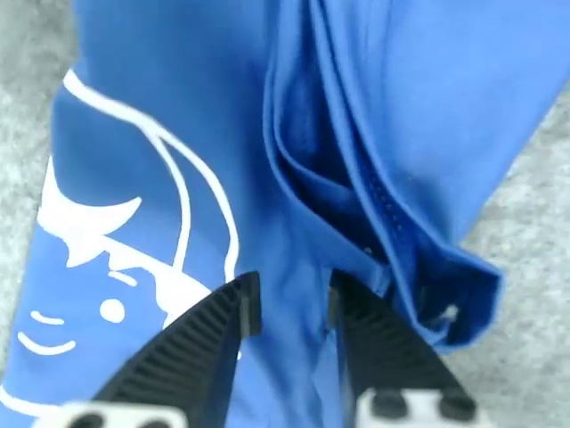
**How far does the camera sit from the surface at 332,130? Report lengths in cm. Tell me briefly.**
The surface at 332,130 lies at roughly 12.1 centimeters from the camera.

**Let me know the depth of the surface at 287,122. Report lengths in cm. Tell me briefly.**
The camera is separated from the surface at 287,122 by 12.1 centimeters.

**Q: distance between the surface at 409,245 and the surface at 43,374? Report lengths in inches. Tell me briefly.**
Measured in 3D, the distance from the surface at 409,245 to the surface at 43,374 is 6.5 inches.

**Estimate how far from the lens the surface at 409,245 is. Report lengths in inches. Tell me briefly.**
From where the picture was taken, the surface at 409,245 is about 4.9 inches away.

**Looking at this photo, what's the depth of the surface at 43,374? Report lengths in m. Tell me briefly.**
The z-distance from the camera to the surface at 43,374 is 0.175 meters.

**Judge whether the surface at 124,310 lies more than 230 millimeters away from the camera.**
Nope

